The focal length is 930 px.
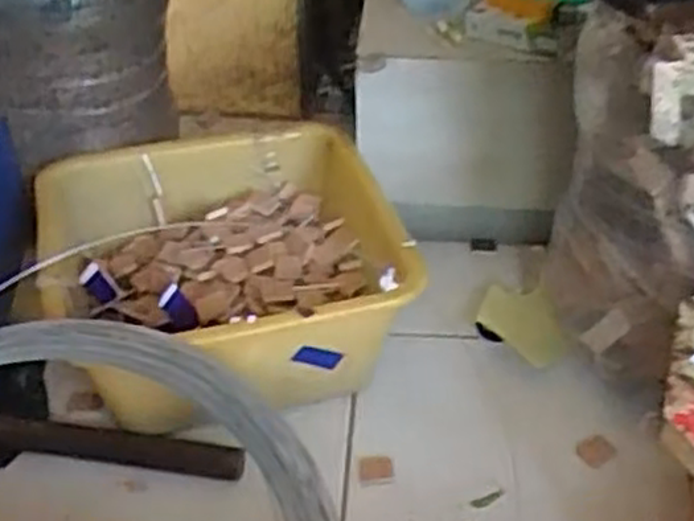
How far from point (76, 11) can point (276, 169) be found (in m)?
0.21

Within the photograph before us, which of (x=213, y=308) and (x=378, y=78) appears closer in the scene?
(x=213, y=308)

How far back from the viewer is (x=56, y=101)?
0.79m

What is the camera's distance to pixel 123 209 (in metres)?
0.82

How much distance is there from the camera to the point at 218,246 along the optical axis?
0.77m

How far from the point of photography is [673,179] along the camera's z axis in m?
0.59

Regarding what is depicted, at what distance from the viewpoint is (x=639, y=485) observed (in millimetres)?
664

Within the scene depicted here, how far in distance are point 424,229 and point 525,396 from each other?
0.22 metres

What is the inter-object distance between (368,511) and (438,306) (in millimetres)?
233

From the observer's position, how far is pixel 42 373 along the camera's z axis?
0.74 m

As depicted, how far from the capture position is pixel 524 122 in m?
0.82

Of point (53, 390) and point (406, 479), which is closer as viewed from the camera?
point (406, 479)

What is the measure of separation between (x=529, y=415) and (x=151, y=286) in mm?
325

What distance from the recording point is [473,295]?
0.85 metres

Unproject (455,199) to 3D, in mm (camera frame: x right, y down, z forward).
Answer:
(102, -58, 868)

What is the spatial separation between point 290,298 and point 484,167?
24.6 centimetres

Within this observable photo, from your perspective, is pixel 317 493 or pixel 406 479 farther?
pixel 406 479

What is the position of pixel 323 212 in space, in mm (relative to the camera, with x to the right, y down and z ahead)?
(-21, -42, 813)

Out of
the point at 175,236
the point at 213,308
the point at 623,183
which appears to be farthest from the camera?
the point at 175,236

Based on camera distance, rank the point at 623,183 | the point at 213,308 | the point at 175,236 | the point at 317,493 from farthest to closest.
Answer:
the point at 175,236 > the point at 213,308 > the point at 623,183 > the point at 317,493

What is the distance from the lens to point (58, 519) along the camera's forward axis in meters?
0.66

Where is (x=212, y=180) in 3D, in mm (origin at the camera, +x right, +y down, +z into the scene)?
(-122, -72, 840)

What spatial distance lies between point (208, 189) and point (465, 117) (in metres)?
0.24
